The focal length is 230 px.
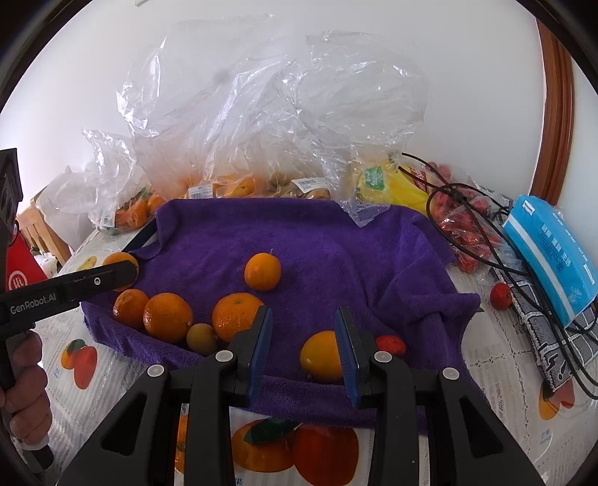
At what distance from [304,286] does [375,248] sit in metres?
0.09

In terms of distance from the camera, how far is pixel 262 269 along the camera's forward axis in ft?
0.63

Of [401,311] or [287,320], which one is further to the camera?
[287,320]

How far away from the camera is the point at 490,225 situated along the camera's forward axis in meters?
0.21

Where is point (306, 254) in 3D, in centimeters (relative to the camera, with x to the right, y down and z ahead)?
(0.3, 0.0, 23.9)

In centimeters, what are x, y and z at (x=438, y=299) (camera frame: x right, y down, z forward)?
(9.3, 3.2, 13.8)

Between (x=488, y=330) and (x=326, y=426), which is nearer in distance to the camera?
(x=326, y=426)

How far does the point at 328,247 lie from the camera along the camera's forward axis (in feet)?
0.79

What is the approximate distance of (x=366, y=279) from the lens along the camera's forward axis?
0.673ft

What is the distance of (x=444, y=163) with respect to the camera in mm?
307

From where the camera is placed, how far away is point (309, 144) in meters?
0.20

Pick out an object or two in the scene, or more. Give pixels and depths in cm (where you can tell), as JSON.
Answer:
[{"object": "small brownish fruit", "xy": [202, 338], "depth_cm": 14.9}, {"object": "yellow-orange fruit", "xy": [321, 356], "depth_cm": 12.9}, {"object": "blue packet", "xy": [549, 258]}, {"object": "purple towel", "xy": [336, 239], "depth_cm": 25.1}]

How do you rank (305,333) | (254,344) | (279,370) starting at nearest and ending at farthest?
(254,344)
(279,370)
(305,333)

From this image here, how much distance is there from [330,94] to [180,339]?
247 millimetres

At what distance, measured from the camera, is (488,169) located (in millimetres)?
315

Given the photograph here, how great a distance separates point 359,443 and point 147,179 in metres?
0.35

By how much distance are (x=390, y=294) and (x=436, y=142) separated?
0.31 m

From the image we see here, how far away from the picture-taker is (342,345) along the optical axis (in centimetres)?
9.0
